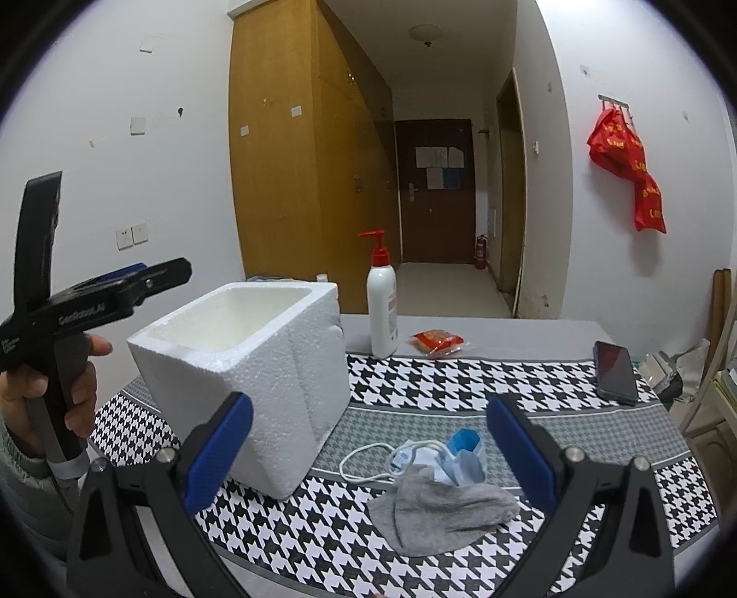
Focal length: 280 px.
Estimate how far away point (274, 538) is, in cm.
18.3
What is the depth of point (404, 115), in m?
3.141
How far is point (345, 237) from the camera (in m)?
1.837
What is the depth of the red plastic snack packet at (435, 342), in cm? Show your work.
Real span ≈ 8.3 cm
Edge pixels: (415, 345), (463, 339)
Apparent span = √((463 - 415)² + (345 - 339)²) = 48 px
Depth = focal length · real span / apparent span = 280 · 8.3 / 48 = 48.4 cm
